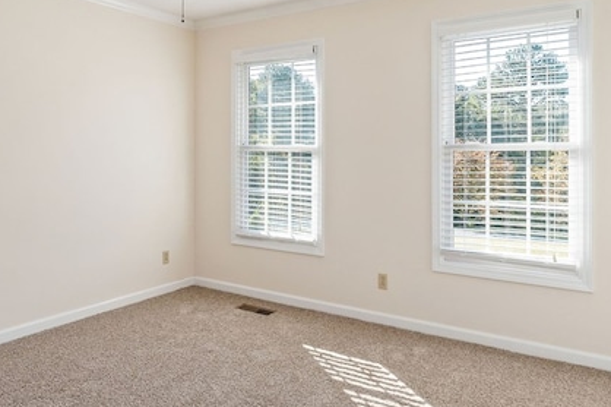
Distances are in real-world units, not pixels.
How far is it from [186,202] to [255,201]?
0.72 m

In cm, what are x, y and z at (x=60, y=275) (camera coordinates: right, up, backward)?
(-184, -54, -384)

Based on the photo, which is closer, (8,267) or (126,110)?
(8,267)

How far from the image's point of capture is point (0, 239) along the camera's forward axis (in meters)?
3.42

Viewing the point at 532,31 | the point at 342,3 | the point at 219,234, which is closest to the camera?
the point at 532,31

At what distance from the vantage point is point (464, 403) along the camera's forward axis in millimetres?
2836

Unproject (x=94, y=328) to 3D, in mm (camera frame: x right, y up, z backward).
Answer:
(-1546, -909, -3779)

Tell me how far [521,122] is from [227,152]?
8.29 feet

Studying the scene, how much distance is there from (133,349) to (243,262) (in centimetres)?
153

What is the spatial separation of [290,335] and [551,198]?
6.38 ft

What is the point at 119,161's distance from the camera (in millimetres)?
4238

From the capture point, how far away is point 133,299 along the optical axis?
4.43 metres

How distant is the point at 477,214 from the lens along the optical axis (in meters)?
3.66

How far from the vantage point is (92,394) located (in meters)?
2.76

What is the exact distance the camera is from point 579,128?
327cm

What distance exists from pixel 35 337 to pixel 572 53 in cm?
397

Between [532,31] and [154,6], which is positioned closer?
[532,31]

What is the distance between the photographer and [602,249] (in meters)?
3.26

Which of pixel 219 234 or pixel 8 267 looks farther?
pixel 219 234

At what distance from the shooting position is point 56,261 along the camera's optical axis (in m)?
3.80

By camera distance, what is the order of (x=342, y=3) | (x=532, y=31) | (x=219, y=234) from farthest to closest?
(x=219, y=234) → (x=342, y=3) → (x=532, y=31)

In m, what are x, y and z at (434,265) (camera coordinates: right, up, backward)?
(0.91, -0.43, -3.83)

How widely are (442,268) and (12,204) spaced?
3030mm
